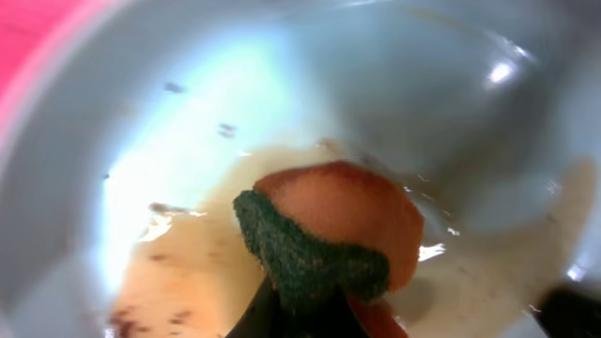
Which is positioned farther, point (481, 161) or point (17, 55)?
point (481, 161)

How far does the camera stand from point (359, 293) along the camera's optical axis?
8.0 centimetres

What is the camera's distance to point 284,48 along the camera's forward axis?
0.069 meters

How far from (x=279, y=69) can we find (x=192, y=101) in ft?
0.071

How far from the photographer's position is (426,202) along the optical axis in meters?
0.091

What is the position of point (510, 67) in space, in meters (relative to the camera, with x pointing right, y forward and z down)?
(0.050, 0.072, -0.024)

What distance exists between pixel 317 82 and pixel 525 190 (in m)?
0.071

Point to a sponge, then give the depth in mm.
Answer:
[329,230], 77 mm

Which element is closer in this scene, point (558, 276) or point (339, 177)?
point (339, 177)

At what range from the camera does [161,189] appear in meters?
0.081

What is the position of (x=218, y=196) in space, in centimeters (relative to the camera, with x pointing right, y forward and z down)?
(-2.3, 8.4, 0.7)

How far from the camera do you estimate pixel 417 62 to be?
7.1cm

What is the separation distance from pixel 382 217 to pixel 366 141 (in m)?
0.022

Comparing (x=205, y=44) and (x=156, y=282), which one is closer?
(x=205, y=44)

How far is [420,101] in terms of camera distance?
0.247ft

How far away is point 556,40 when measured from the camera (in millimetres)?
68

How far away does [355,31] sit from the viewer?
6.8 centimetres

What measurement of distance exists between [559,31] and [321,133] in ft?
0.189
